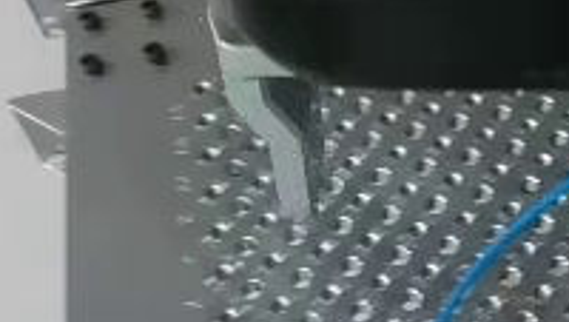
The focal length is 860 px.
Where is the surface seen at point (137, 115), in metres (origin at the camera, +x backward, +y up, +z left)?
(-0.407, 0.021, 0.066)

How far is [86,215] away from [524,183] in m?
0.185

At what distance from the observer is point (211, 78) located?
0.414 m

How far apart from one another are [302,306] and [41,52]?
9.57 inches

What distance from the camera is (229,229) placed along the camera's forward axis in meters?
0.365

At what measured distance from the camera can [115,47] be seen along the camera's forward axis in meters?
0.433

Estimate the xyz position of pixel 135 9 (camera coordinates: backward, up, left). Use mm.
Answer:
(-447, 75, 74)

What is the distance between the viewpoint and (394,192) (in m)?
0.363

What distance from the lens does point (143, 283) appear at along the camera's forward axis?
0.356m

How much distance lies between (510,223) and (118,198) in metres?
0.166

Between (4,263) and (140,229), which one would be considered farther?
(4,263)

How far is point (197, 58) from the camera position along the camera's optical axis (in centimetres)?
42.3

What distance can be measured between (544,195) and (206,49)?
0.177 metres

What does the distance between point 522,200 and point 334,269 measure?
0.083 m

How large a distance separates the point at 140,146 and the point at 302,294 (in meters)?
0.107

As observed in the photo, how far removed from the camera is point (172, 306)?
1.142ft

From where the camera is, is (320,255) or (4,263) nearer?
(320,255)

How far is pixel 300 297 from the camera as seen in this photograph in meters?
0.341

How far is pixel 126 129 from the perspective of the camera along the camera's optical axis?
1.320ft

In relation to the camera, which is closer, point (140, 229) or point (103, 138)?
point (140, 229)

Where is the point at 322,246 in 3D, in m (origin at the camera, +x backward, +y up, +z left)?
(-0.354, -0.035, -0.016)
